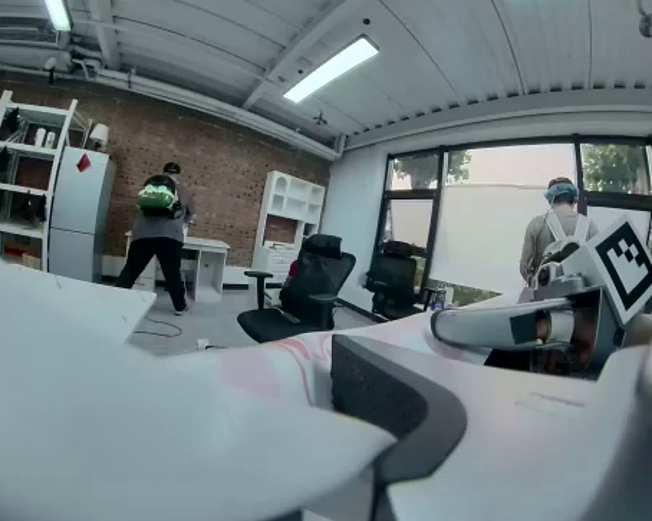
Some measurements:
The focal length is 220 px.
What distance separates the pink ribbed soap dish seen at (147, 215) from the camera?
I'd need a view that shows the pink ribbed soap dish, and this one doesn't.
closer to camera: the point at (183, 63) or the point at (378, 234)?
The point at (183, 63), it seems.
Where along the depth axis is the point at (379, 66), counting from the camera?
Looks like 5.4 feet.
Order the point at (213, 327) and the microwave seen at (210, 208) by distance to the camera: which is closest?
I can't spot any microwave.
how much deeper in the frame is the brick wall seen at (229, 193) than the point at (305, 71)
The brick wall seen at (229, 193) is 3.2 feet farther back.
